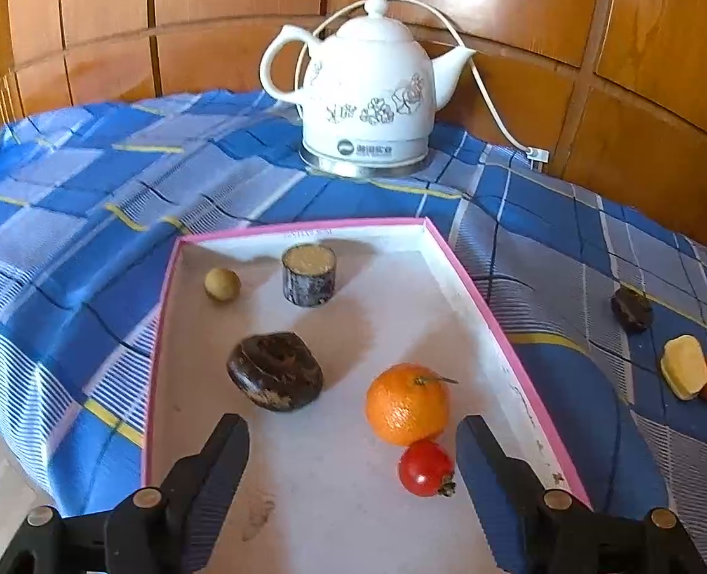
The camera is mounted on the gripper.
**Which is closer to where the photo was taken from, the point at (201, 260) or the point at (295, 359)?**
The point at (295, 359).

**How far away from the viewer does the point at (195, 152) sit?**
16.0 in.

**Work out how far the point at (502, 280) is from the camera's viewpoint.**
10.4 in.

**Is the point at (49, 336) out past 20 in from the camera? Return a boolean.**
False

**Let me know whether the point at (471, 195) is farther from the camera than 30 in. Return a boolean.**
False

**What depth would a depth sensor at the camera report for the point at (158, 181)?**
14.2 in.

